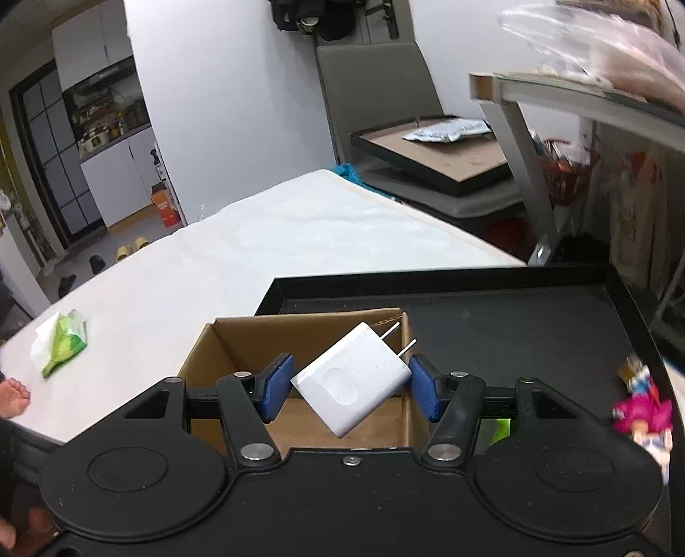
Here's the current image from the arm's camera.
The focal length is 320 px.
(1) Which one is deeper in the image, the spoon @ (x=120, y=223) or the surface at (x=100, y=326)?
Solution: I can't tell, because I don't see any spoon.
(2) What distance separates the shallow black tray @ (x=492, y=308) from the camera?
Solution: Roughly 0.310 m from the viewpoint.
